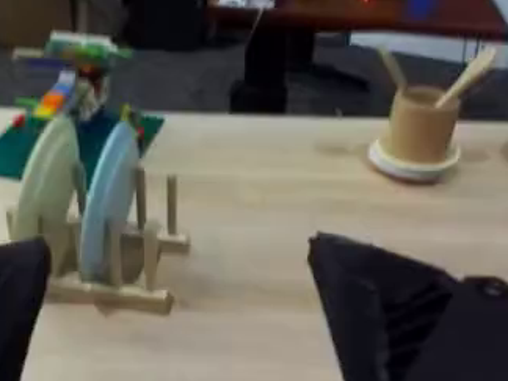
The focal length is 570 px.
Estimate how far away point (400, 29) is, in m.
1.28
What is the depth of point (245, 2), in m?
1.35
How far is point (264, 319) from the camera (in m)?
0.41
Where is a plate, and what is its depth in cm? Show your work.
Pixel: (112, 185)
Endpoints: (89, 279), (128, 124)
Apparent size = √((128 - 89)² + (279 - 124)²) = 160 px
True size ≈ 11.2 cm
Depth = focal length · true size / apparent size = 570 · 11.2 / 160 = 39.9 cm
